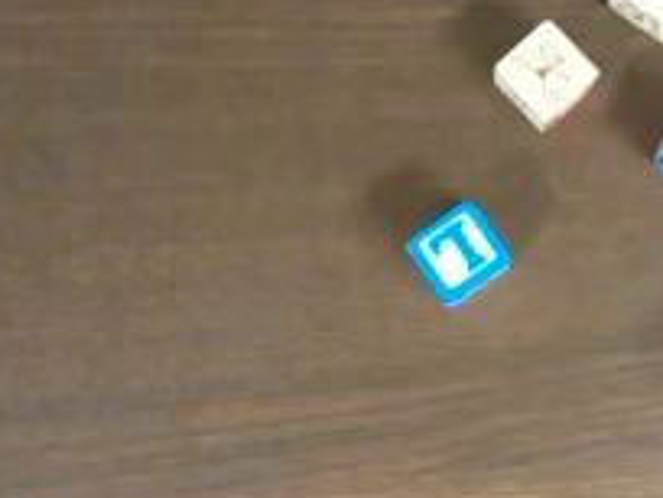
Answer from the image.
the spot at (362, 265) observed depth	44.8 cm
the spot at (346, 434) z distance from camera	44.4 cm
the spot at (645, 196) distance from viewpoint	43.3 cm
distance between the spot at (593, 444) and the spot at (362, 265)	12.1 cm
